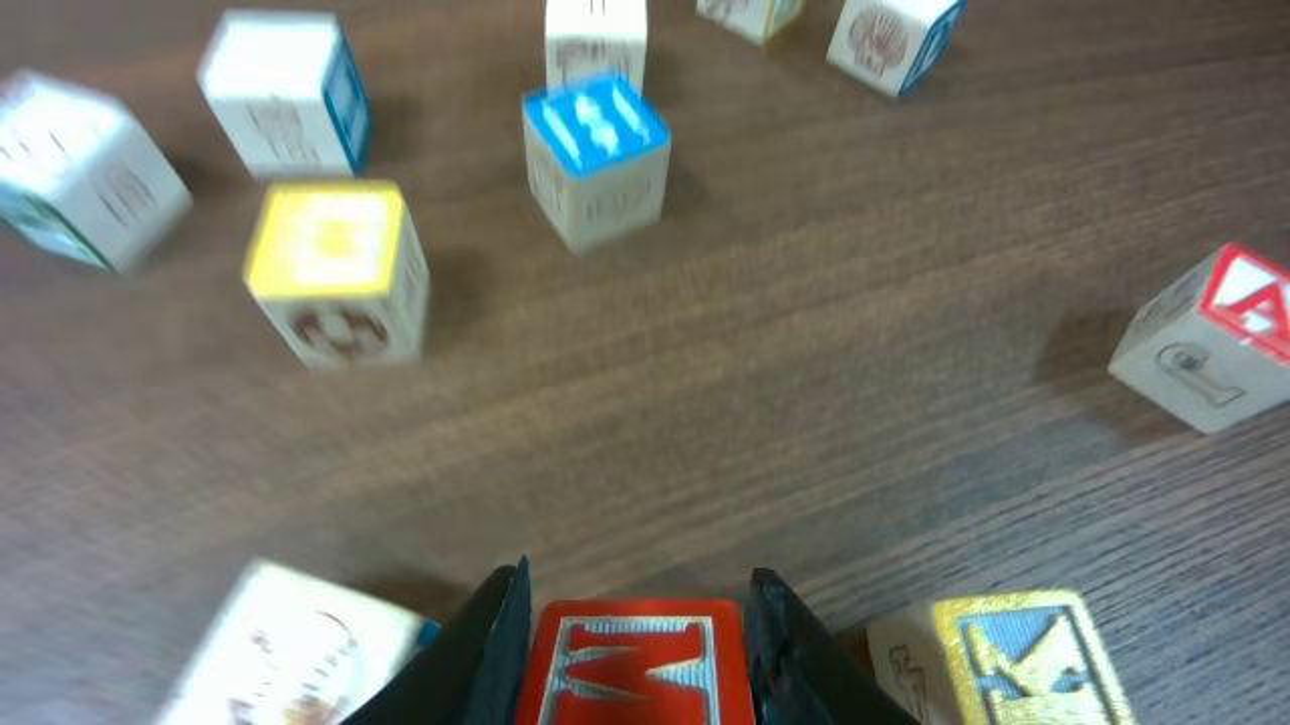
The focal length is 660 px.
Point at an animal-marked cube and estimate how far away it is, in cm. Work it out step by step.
Position in the image: (597, 137)
Edges: (580, 83), (620, 235)
Span in pixels = √((620 − 580)² + (235 − 83)²) = 157 px
True span ≈ 4.3 cm
Distance from the camera = focal length × true span ÷ span in pixels = 660 × 4.3 ÷ 157 = 18.1 cm
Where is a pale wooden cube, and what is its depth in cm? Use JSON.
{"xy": [1202, 353], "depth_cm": 16.0}
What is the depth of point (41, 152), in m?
0.157
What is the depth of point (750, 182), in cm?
21.0
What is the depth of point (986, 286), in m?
0.195
